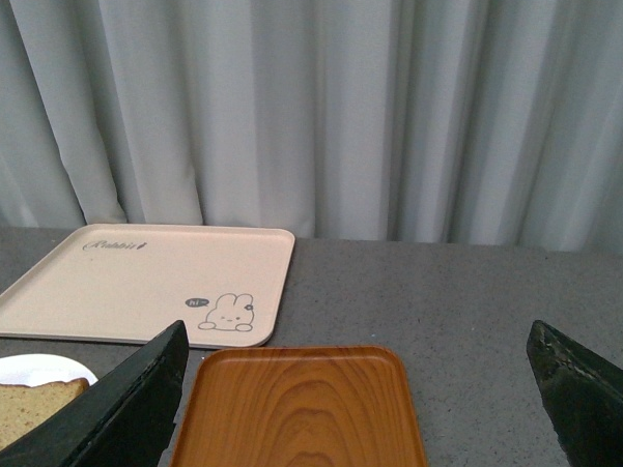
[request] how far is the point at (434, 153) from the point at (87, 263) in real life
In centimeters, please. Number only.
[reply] 55.5
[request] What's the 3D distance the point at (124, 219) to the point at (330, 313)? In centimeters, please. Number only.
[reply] 40.9
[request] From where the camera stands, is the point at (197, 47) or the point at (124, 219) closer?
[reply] point at (197, 47)
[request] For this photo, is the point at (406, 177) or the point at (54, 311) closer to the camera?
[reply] point at (54, 311)
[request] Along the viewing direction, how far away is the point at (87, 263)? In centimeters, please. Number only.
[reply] 63.5
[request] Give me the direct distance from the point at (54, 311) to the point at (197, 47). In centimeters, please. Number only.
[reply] 40.1
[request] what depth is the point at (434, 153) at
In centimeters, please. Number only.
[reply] 61.7
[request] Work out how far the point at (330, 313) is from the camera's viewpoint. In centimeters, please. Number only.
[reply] 53.1
